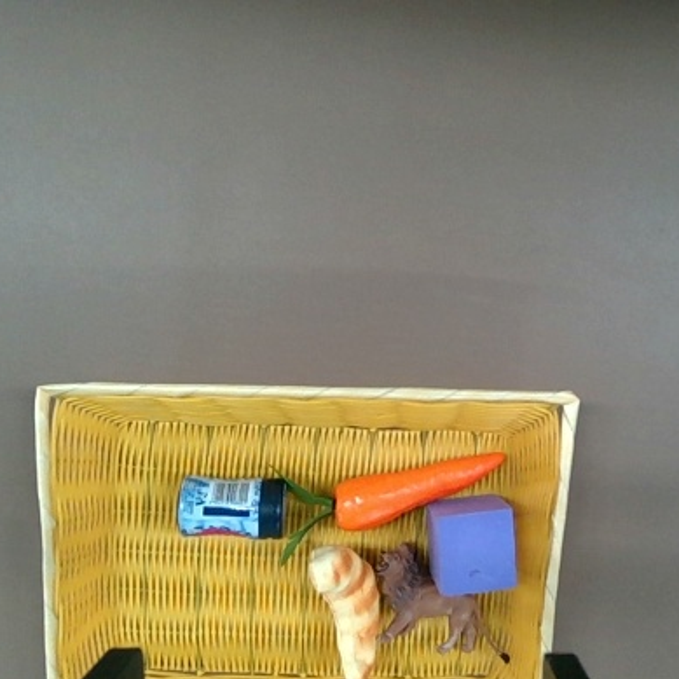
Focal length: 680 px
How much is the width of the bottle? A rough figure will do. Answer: about 4cm
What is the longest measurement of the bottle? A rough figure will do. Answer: about 8cm
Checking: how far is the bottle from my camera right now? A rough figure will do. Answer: about 50cm
